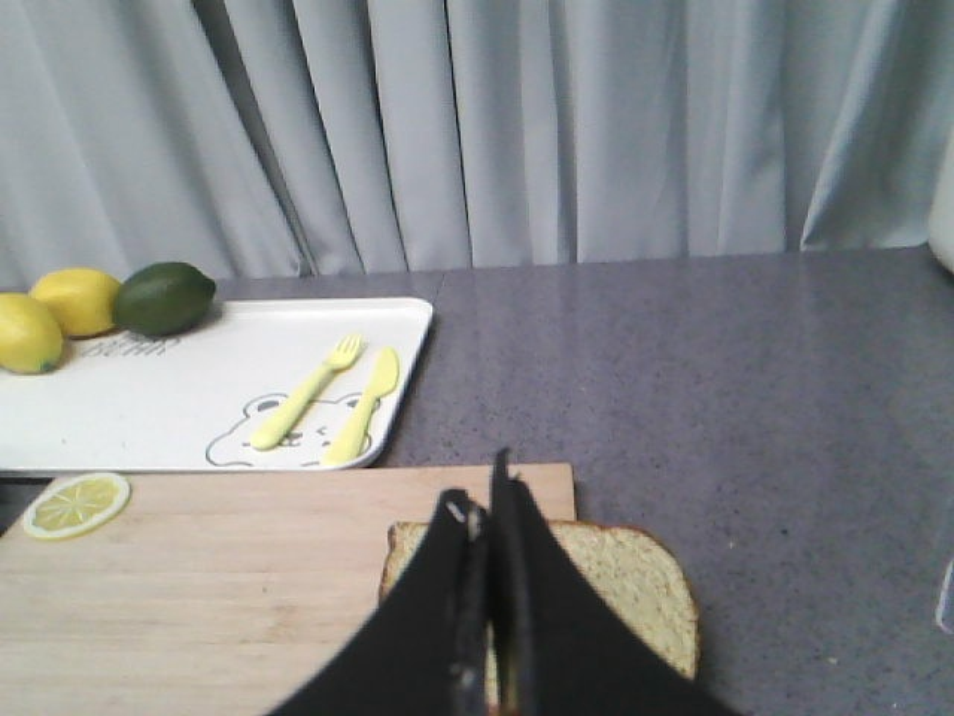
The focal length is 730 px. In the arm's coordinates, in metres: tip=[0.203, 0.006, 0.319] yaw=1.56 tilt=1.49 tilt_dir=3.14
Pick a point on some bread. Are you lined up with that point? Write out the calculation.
Bread: pixel (641, 589)
Where the gripper would land if lowered straight down: below the picture
Gap right in the picture ≈ 0.054 m
Gap up in the picture ≈ 0.162 m
Picture right, in the arm's axes = (cos(yaw), sin(yaw)) = (cos(1.56), sin(1.56)) = (0.011, 1.000)
Picture up, in the arm's axes = (-sin(yaw), cos(yaw)) = (-1.000, 0.011)
Move = gap right × picture right + gap up × picture up = 0.054 × (0.011, 1.000) + 0.162 × (-1.000, 0.011) = (-0.161, 0.056) m
Target = tip + move = (0.203, 0.006) + (-0.161, 0.056) = (0.042, 0.062) m
Length of the move = √((-0.161)² + 0.056²) = 0.170 m
Lined up (within 0.02 m)? 0.170 ≥ 0.02, so no
